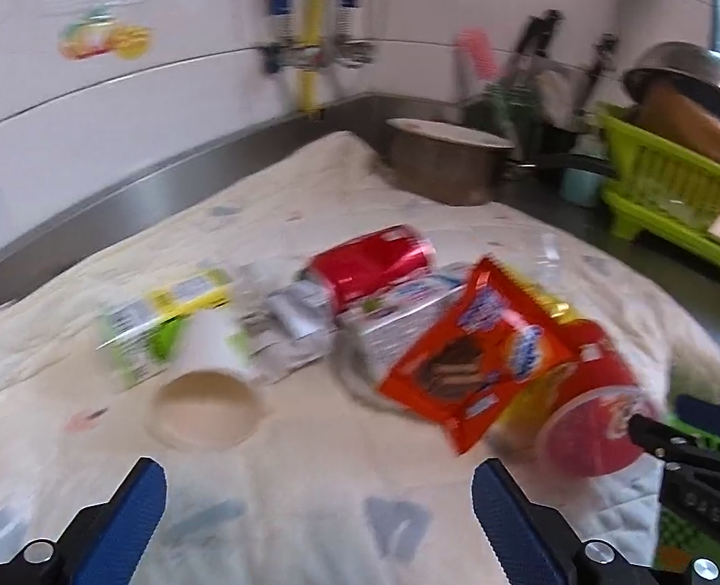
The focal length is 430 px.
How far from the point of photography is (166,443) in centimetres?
25.7

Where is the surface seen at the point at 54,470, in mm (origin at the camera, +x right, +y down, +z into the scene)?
(-214, 119, 224)

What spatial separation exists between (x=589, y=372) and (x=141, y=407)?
0.31 m

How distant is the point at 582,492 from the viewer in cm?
23.5

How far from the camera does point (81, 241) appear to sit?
327mm

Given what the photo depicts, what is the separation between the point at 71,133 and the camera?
305mm

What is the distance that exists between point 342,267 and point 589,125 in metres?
0.55

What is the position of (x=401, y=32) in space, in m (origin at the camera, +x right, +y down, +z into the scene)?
(0.081, -0.454, 0.644)

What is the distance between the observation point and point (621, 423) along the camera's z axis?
0.21 meters

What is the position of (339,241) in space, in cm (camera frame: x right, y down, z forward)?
(-2.2, -5.9, 49.0)

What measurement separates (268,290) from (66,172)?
0.22m

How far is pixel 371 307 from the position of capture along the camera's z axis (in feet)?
0.98

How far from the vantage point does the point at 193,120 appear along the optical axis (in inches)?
17.02

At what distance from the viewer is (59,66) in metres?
0.27

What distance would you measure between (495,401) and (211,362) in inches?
6.79

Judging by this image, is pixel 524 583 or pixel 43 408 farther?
pixel 43 408

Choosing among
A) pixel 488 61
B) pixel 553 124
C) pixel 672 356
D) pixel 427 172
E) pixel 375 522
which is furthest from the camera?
pixel 553 124

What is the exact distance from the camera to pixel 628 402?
20.7 cm

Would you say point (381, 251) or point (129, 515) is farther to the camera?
point (381, 251)

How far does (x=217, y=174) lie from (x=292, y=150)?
0.465 feet

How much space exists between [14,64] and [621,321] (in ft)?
1.99

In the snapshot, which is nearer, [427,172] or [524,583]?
[524,583]

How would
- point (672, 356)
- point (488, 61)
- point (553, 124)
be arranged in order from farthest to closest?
1. point (553, 124)
2. point (488, 61)
3. point (672, 356)
